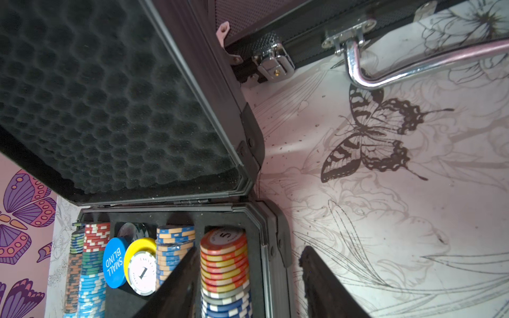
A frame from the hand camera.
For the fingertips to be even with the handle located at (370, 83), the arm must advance 8 centimetres.
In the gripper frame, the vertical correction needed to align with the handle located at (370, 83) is 7 centimetres up.
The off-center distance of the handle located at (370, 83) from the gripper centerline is 9 centimetres to the right.
